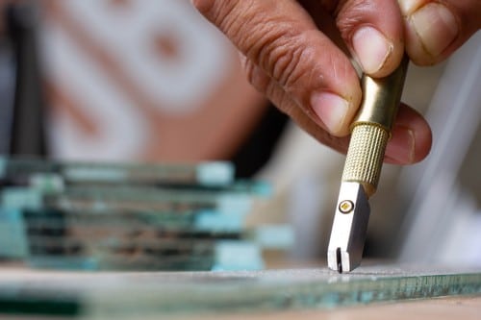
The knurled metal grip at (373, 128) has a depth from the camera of thirty-seven centimetres.
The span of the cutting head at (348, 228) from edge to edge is one centimetre.
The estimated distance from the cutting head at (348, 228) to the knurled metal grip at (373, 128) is four centimetres.
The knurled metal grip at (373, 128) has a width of one centimetre.
